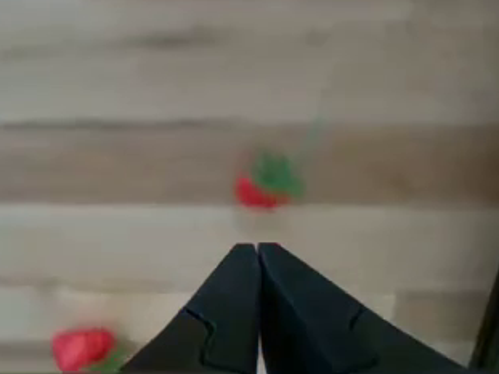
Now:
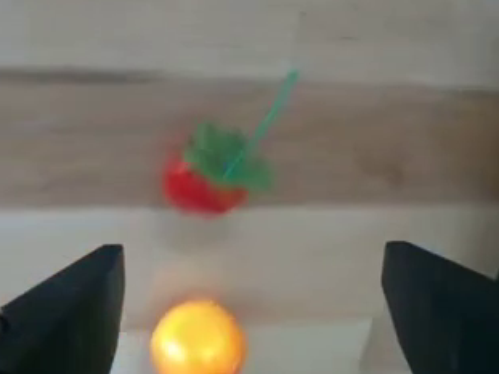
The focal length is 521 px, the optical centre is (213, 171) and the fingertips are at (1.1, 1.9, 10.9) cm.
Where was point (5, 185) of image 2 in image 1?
[137, 190]
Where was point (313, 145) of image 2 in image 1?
[338, 164]
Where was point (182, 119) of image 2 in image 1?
[246, 149]
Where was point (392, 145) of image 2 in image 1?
[399, 164]
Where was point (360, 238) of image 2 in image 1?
[381, 230]
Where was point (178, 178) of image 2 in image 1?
[243, 186]
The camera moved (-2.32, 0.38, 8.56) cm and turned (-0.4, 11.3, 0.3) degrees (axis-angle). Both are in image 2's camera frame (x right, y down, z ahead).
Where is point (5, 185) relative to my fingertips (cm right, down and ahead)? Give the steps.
Same point in image 1: (137, 190)
Lens distortion: small
Corrected for the turn = (137, 190) rotated by (0.4, -11.3, -0.3) degrees = (28, 188)
Shift in x = 28 - 5 = 23 px
Pixels from centre = 28 - 213 = -185 px
Depth = (focal length × move right - pixels from centre × move ahead) / shift = (521 × (-2.32) - (-185) × 8.56) / 23 = (-1208.72 - (-1583.6)) / 23 = 374.88 / 23 = 16.3 cm
Right of the camera = (x - centre x) × depth / focal length = (5 - 213) × 16.3 / 521 = -6.5 cm
Down from the camera = (y - centre y) × depth / focal length = (185 - 171) × 16.3 / 521 = 0.4 cm
Offset = (right, down, depth) - fingertips = (-6.5, 0.4, 16.3) - (1.1, 1.9, 10.9) = (-7.6, -1.5, 5.4) cm
Would the fingertips close on that exact spot? no
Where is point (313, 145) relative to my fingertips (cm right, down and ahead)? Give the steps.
Same point in image 1: (338, 164)
Lens distortion: small
Corrected for the turn = (338, 164) rotated by (0.4, -11.3, -0.3) degrees = (233, 160)
Shift in x = 233 - 313 = -80 px
Pixels from centre = 233 - 213 = 20 px
Depth = (focal length × move right - pixels from centre × move ahead) / shift = (521 × (-2.32) - 20 × 8.56) / (-80) = (-1208.72 - 171.2) / (-80) = -1379.92 / (-80) = 17.2 cm
Right of the camera = (x - centre x) × depth / focal length = (313 - 213) × 17.2 / 521 = 3.3 cm
Down from the camera = (y - centre y) × depth / focal length = (145 - 171) × 17.2 / 521 = -0.9 cm
Offset = (right, down, depth) - fingertips = (3.3, -0.9, 17.2) - (1.1, 1.9, 10.9) = (2.2, -2.8, 6.3) cm
Would the fingertips close on that exact spot? no
